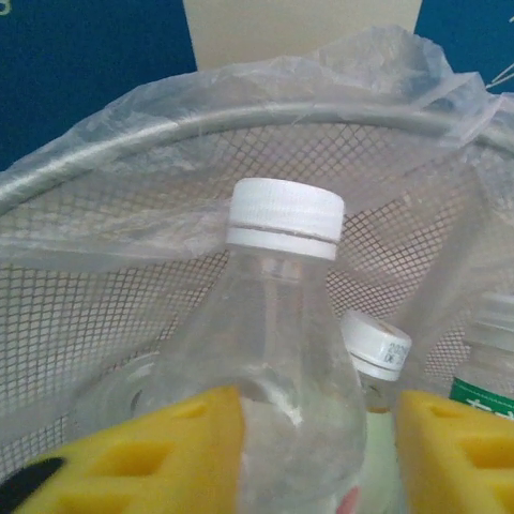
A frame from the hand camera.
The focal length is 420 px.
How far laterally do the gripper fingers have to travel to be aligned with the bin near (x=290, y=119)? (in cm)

Left: 0.9 centimetres.

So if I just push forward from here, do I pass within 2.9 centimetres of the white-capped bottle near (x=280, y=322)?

Yes.

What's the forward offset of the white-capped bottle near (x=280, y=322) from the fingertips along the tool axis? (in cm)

1.7 centimetres.

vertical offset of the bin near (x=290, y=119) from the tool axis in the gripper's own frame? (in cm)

Up: 5.3 centimetres.

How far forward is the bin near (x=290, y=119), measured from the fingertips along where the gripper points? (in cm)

6.9 centimetres.

